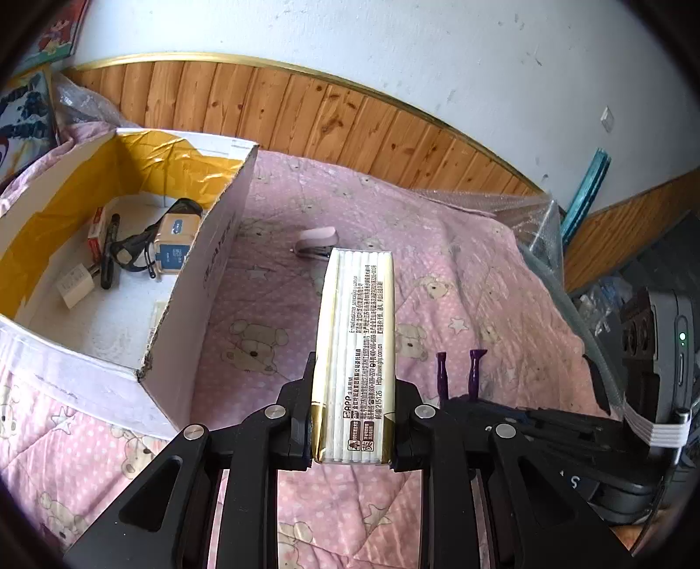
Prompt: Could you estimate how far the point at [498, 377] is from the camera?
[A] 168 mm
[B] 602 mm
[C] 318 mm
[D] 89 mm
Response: [C] 318 mm

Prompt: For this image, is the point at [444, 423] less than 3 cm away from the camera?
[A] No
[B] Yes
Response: [A] No

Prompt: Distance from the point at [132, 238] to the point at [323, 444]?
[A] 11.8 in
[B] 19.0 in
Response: [A] 11.8 in

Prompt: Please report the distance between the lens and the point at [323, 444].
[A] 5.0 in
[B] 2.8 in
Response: [B] 2.8 in

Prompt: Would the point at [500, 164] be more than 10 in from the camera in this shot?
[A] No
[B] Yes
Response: [B] Yes

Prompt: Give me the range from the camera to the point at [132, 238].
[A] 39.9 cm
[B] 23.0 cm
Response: [B] 23.0 cm

